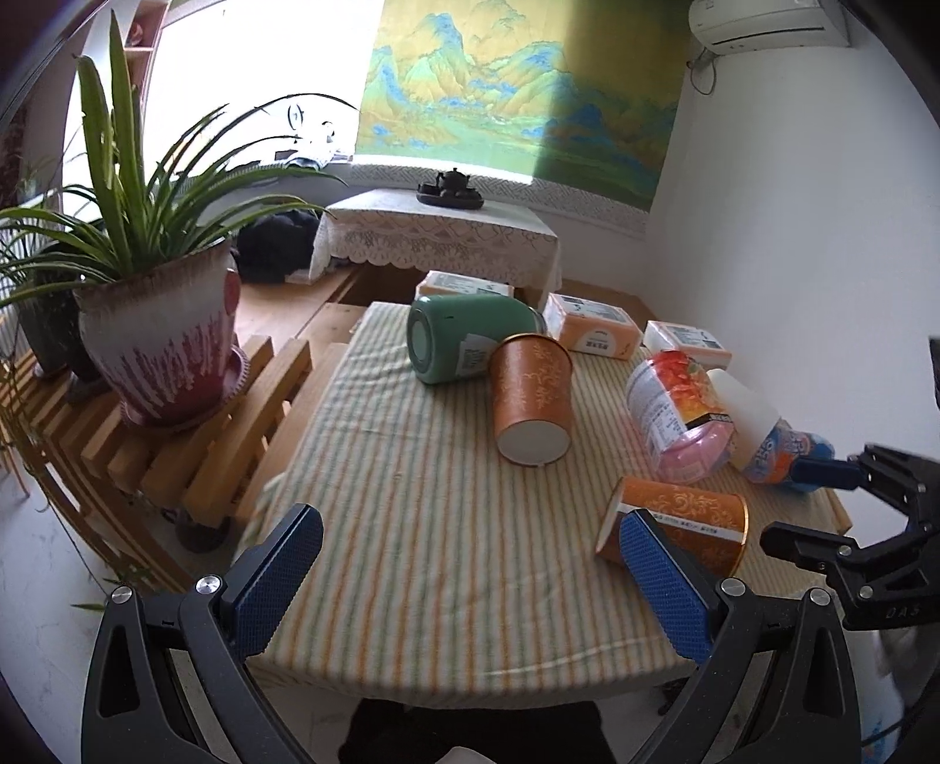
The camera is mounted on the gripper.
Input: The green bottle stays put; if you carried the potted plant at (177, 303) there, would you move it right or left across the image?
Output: right
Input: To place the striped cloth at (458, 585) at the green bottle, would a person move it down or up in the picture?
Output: up
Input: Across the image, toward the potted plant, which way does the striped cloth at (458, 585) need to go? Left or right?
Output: left
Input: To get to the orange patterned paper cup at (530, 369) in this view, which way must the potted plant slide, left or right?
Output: right
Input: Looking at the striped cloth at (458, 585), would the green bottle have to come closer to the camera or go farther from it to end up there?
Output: closer
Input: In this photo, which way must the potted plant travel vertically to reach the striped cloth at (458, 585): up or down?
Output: down
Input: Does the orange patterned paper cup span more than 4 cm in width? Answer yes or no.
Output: yes
